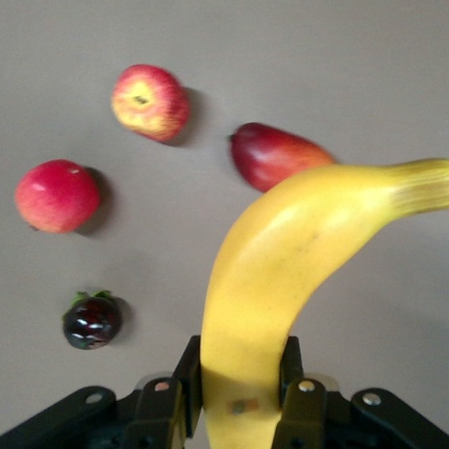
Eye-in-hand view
Input: How far should the jaws open to grab the plain pinkish-red fruit @ x=57, y=195 in meters? Leave out the unit.
Output: 0.083
Input: Work out whether the banana or the plain pinkish-red fruit @ x=57, y=195 is the more distant one.
Output: plain pinkish-red fruit
Input: Quick one: depth of the small dark fruit @ x=93, y=322 in meters? Leave out the unit.
Output: 0.404
